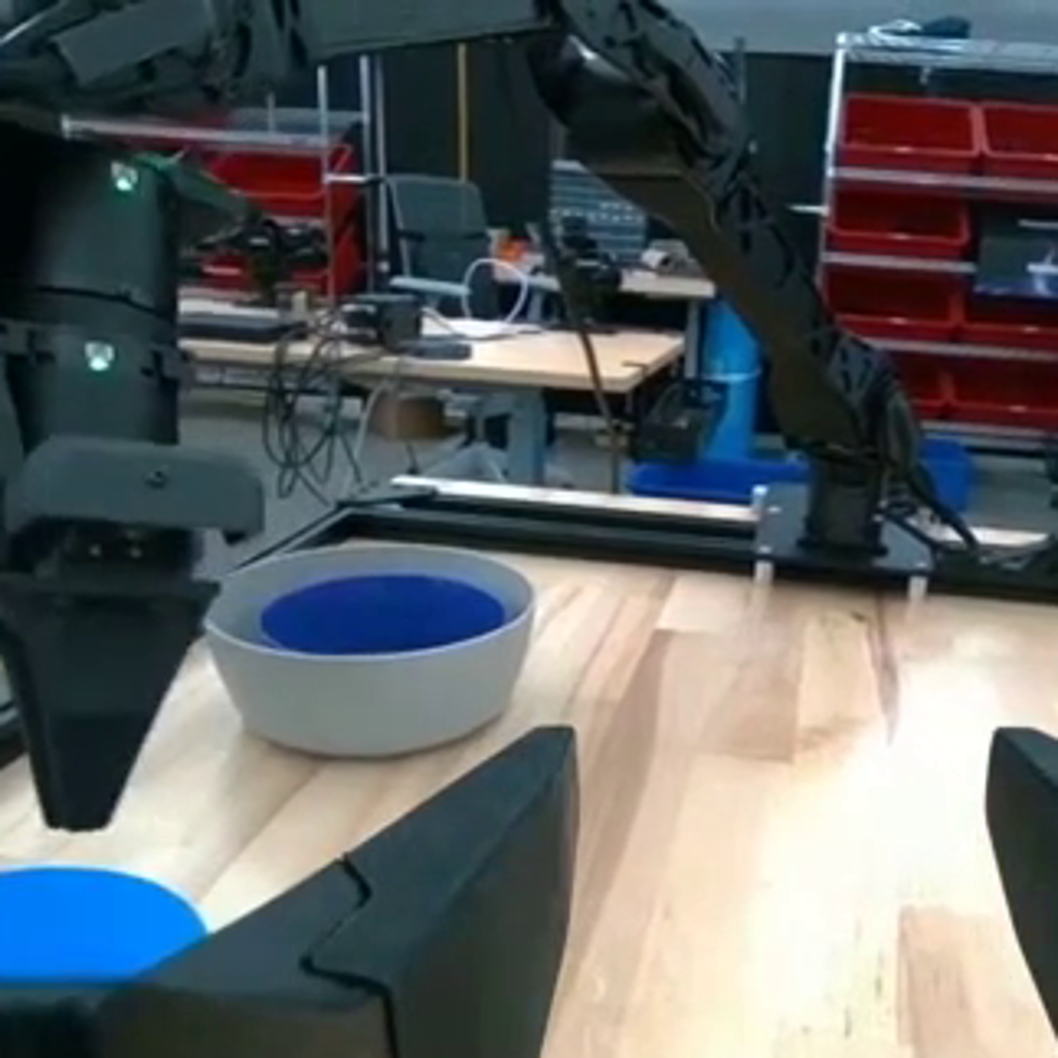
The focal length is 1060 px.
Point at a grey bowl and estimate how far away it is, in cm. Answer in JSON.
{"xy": [345, 705], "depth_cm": 46.6}
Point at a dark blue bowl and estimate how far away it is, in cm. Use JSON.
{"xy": [391, 610], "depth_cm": 56.2}
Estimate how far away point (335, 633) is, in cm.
55.4
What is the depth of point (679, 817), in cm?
45.9
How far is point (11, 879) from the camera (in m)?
0.311
